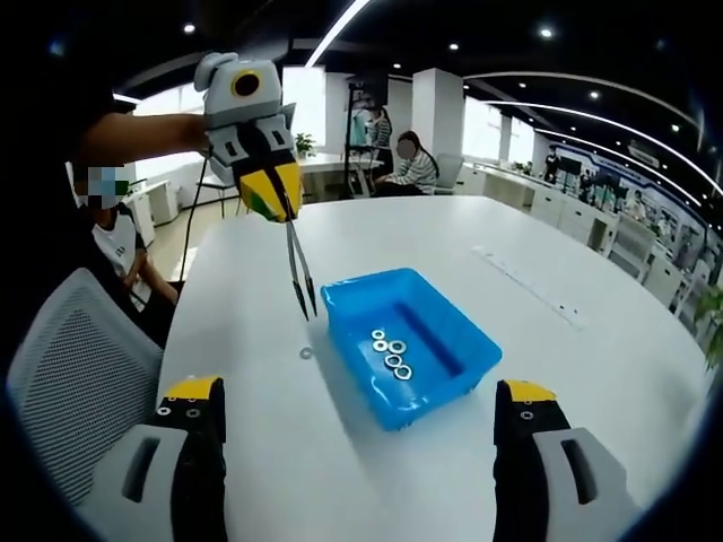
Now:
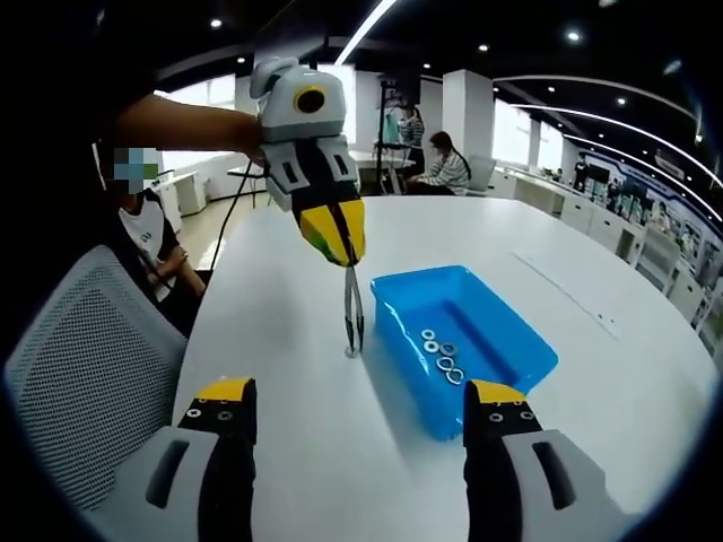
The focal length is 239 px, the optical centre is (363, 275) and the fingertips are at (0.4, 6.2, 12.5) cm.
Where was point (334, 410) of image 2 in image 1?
[293, 408]
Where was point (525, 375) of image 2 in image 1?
[471, 369]
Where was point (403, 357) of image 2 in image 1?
[354, 356]
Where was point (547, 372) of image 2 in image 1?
[491, 365]
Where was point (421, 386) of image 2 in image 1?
[369, 383]
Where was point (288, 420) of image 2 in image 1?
[254, 419]
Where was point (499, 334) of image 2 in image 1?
[447, 331]
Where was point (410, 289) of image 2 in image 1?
[361, 293]
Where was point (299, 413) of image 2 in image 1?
[263, 412]
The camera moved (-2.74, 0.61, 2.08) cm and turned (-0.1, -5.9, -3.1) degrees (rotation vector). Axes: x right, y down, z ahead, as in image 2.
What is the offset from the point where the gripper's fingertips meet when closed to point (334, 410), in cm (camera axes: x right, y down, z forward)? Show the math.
Same point in image 1: (293, 408)
Lens distortion: too large to triangulate
Depth ≈ 17.4 cm
Right of the camera ≈ -2.4 cm
Down from the camera ≈ 11.1 cm
From the fingertips = (right, down, depth) - fingertips = (-2.4, 11.1, 17.4) - (0.4, 6.2, 12.5) = (-2.8, 4.9, 4.9) cm
If I closed now, would that point be between the fingertips? no
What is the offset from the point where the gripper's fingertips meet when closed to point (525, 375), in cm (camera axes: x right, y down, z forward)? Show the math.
Same point in image 1: (471, 369)
Lens distortion: too large to triangulate
Depth ≈ 17.5 cm
Right of the camera ≈ 15.5 cm
Down from the camera ≈ 9.5 cm
From the fingertips = (right, down, depth) - fingertips = (15.5, 9.5, 17.5) - (0.4, 6.2, 12.5) = (15.1, 3.3, 5.0) cm
If I closed now, would that point be between the fingertips? no
